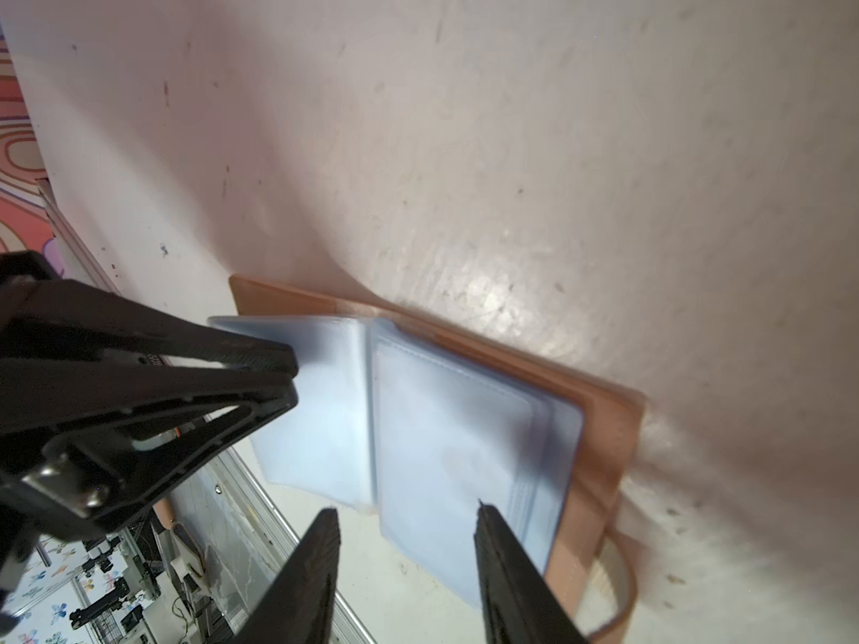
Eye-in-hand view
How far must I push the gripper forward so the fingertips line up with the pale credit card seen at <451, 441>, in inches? 1.3 inches
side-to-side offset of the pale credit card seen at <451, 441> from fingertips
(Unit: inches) 0.5 inches right
